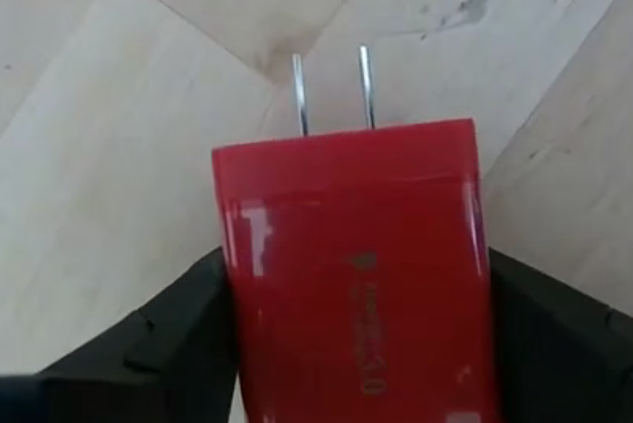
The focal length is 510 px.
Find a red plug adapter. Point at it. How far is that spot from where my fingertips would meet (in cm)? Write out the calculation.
Where the fingertips would meet: at (352, 262), depth ~ 11.0 cm
Red plug adapter: at (352, 298), depth ~ 8.6 cm
Forward = object depth - fingertip depth = 8.6 - 11.0 = -2.4 cm
Right of the fingertips ~ -0.2 cm
Down from the fingertips ~ 0.2 cm
Total distance = sqrt(forward**2 + right**2 + down**2) = sqrt((-2.4)**2 + (-0.2)**2 + 0.2**2) = 2.4 cm
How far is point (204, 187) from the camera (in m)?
0.113
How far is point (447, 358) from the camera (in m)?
0.085
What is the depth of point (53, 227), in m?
0.116
